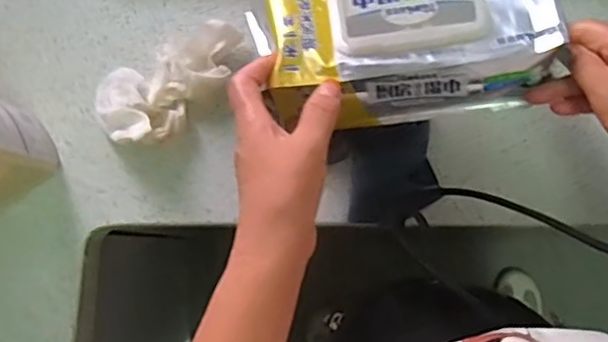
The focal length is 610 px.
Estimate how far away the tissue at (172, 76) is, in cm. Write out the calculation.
Edge pixels: (102, 125), (247, 47)
Actual size ≈ 15.0 cm
Apparent size = sqrt((247 - 102)^2 + (125 - 47)^2) = 165 px
Depth = focal length * actual size / apparent size = 610 * 15.0 / 165 = 55.5 cm
